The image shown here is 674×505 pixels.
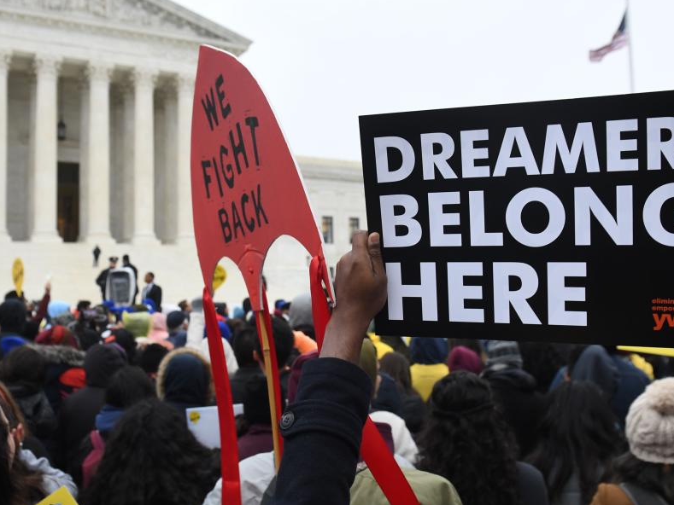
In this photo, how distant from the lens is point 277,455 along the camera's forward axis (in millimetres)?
2166

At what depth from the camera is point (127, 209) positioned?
1544 inches

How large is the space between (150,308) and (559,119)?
44.3ft

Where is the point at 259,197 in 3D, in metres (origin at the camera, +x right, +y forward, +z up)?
(-0.23, 2.29, 0.17)

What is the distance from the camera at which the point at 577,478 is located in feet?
12.8

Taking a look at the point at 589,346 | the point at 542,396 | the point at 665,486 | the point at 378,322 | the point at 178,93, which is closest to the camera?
the point at 378,322

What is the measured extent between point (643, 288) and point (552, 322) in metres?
0.22

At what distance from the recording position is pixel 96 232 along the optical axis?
36469 mm

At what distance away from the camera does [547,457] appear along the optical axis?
4.06 m

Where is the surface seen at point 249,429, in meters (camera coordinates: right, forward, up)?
(-0.40, 3.51, -0.81)

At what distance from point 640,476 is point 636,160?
198 centimetres

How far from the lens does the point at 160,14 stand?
128 feet

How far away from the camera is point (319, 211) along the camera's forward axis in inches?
1931

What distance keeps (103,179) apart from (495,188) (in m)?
37.2

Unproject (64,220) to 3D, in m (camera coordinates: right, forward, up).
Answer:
(-14.75, 41.16, 1.73)

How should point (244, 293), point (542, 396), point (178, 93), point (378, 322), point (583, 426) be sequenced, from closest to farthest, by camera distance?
point (378, 322) → point (583, 426) → point (542, 396) → point (244, 293) → point (178, 93)

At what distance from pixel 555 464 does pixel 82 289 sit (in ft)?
100

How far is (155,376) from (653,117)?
486 cm

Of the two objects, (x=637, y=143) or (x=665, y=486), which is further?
(x=665, y=486)

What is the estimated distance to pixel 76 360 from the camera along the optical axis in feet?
19.4

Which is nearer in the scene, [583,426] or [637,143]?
[637,143]

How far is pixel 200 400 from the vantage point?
4452mm

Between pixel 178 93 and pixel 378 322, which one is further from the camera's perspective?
pixel 178 93
